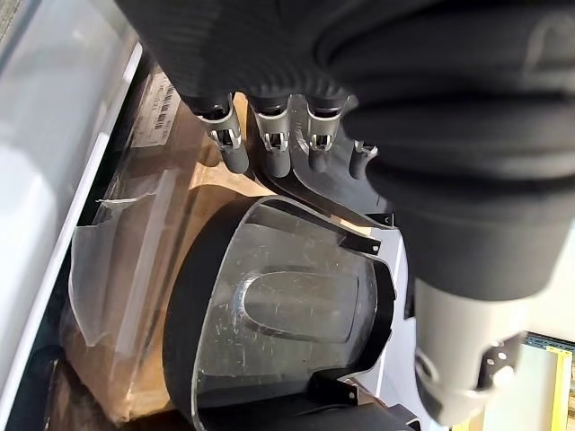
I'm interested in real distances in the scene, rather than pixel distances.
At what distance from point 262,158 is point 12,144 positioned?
5.47 inches

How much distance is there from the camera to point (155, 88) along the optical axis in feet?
0.866

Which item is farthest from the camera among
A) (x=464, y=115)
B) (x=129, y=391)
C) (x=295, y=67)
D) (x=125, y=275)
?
(x=125, y=275)

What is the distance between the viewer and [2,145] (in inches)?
4.25

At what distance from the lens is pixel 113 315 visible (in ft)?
0.641

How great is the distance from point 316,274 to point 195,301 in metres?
0.155

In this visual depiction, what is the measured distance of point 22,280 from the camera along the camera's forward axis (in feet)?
0.411

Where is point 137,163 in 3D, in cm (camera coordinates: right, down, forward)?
(-13.5, -5.9, 24.4)

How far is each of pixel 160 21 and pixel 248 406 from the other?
21.1 cm

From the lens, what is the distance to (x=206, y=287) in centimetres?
14.7

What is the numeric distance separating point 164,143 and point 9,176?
12.3cm

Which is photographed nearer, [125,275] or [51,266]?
[51,266]

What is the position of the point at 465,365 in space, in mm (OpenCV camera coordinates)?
(39, 31, 64)

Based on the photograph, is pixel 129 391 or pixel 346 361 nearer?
pixel 129 391

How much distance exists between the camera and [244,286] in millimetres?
215

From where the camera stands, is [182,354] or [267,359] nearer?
[182,354]

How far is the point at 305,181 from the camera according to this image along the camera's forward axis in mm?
226

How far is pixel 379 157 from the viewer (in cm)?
6.3

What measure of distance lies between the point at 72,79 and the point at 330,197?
17.9cm

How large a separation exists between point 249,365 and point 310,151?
16.4cm

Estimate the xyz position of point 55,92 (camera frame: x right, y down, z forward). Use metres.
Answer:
(-0.101, -0.059, 0.119)

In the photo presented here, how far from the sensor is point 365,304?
371mm

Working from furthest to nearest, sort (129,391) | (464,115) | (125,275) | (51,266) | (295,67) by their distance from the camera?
(125,275) > (129,391) > (51,266) > (295,67) > (464,115)
